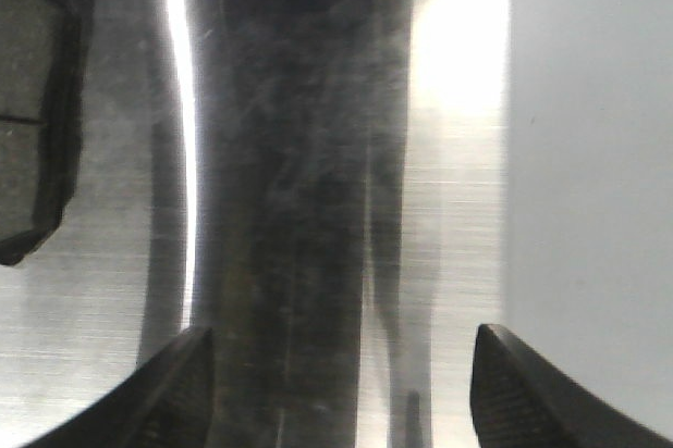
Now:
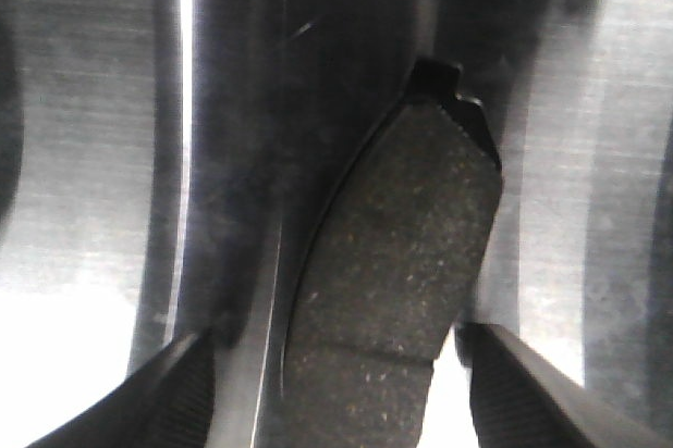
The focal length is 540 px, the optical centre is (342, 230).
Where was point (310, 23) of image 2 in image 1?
out of view
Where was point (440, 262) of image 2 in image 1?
[26, 42]
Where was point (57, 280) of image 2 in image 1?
out of view
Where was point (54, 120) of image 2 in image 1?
out of view
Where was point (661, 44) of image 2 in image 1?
out of view
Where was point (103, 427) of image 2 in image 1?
on the gripper
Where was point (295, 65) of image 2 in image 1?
out of view
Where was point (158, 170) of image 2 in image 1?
out of view
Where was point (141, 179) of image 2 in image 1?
out of view
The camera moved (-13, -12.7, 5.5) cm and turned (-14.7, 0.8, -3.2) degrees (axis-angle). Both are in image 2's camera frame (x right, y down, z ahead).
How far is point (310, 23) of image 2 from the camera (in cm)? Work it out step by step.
In image 1: out of view, so can't triangulate
Depth ~ 12.7 cm
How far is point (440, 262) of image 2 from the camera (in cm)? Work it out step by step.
In image 1: (26, 42)
Lens distortion: small
Without the rotation = (26, 42) rotated by (14.7, -0.8, 3.2) degrees = (-14, -157)
Shift in x = -14 - 440 = -454 px
Pixels from centre = -14 - 342 = -356 px
Depth = (focal length * move right - pixels from centre * move ahead) / shift = (540 * (-13) - (-356) * 5.5) / (-454) = (-7020 - (-1958)) / (-454) = -5062 / (-454) = 11.1 cm
